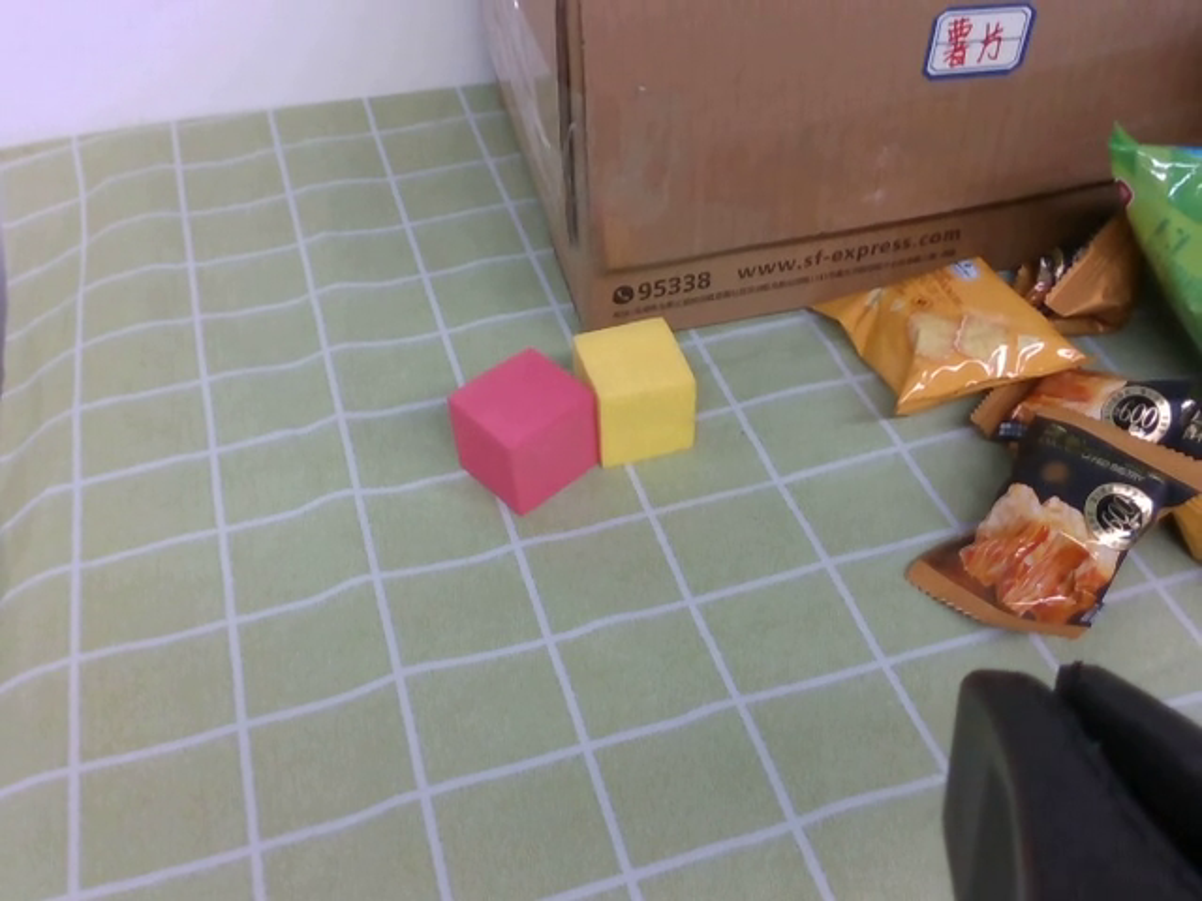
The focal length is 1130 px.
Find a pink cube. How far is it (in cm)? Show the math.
Position in the image: (523, 417)
Opposite edges: (487, 371), (566, 486)
Apparent span = √((566 − 487)² + (486 − 371)²) = 140 px
True span ≈ 5.1 cm
Distance = focal length × true span / apparent span = 1130 × 5.1 / 140 = 41.2 cm
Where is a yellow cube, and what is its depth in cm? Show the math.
Position in the image: (631, 365)
Opposite edges: (622, 326), (655, 455)
Apparent span = √((655 − 622)² + (455 − 326)²) = 133 px
True span ≈ 5.0 cm
Distance = focal length × true span / apparent span = 1130 × 5.0 / 133 = 42.5 cm
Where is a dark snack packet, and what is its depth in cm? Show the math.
Position in the image: (1092, 487)
Opposite edges: (980, 620), (1131, 438)
Apparent span = √((1131 − 980)² + (620 − 438)²) = 236 px
True span ≈ 8.3 cm
Distance = focal length × true span / apparent span = 1130 × 8.3 / 236 = 39.7 cm
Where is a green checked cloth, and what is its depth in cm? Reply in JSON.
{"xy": [303, 674], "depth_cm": 36.5}
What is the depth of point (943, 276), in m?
0.455
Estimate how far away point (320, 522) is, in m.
0.410
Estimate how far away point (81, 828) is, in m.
0.332
